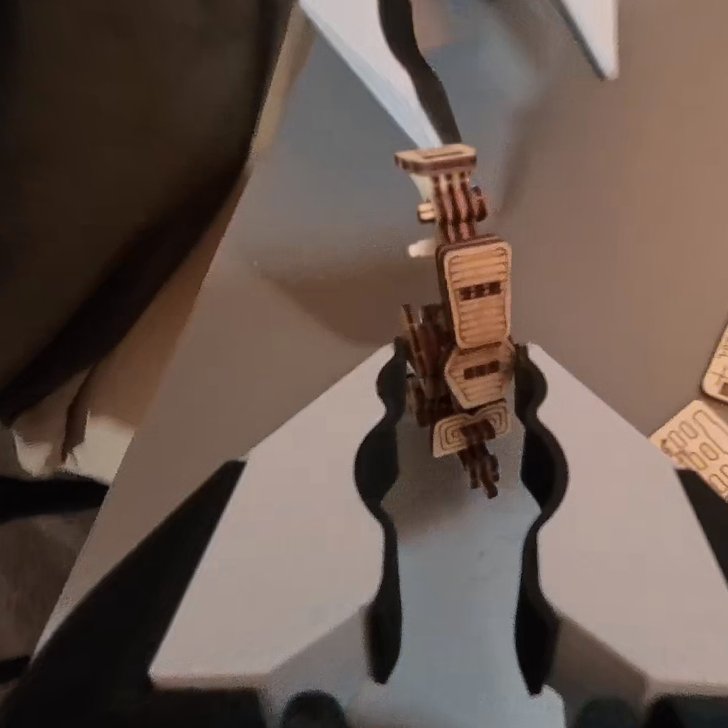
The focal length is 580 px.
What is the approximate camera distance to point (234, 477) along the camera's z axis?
9.5cm

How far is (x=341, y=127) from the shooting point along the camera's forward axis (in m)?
0.255

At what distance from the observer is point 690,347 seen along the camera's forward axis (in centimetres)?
17.5

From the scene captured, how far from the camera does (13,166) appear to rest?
0.298 meters

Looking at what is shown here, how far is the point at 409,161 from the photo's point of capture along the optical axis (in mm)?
129

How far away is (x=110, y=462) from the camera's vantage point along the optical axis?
42.2cm

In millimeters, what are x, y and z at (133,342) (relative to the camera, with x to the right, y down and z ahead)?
(-134, -11, 380)

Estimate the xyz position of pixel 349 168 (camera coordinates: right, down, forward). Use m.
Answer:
(-0.003, -0.080, 0.249)

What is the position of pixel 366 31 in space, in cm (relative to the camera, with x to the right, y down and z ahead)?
(0.2, -8.6, 15.9)

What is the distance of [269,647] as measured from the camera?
67 millimetres

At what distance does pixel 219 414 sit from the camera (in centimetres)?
25.2

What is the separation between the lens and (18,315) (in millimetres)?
321
